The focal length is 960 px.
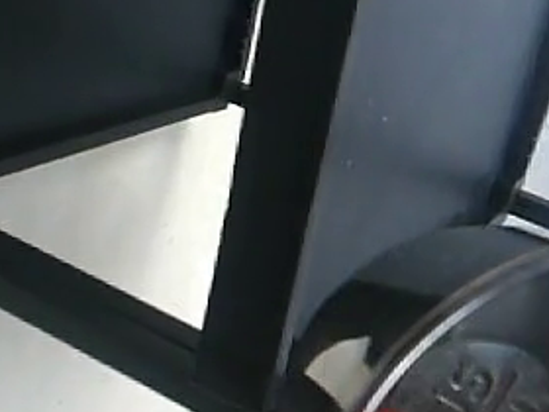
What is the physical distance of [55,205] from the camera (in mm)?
438

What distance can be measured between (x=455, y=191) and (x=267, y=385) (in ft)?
0.49

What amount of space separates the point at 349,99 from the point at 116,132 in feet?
0.75

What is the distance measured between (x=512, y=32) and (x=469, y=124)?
44 mm

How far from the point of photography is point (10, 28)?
360 millimetres

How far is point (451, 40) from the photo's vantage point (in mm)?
293

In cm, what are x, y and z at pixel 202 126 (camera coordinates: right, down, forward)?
(-3.9, -4.3, 52.7)

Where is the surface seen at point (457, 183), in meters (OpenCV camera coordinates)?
(0.069, -0.009, 0.362)

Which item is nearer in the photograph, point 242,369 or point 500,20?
point 242,369

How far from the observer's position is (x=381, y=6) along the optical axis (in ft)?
0.74

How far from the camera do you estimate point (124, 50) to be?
423 millimetres

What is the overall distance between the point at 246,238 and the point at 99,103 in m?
0.21

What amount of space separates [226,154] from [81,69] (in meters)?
0.17

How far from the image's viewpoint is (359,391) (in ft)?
0.34

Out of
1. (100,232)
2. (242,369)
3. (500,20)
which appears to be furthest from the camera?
(100,232)

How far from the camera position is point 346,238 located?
260 mm

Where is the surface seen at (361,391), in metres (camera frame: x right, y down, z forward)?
(0.009, 0.020, 0.104)

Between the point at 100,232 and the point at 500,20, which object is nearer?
the point at 500,20

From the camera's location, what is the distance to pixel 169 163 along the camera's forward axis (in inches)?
20.09

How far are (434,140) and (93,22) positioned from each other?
16.0 cm

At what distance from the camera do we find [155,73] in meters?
0.45

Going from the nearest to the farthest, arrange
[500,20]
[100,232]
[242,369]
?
[242,369] < [500,20] < [100,232]
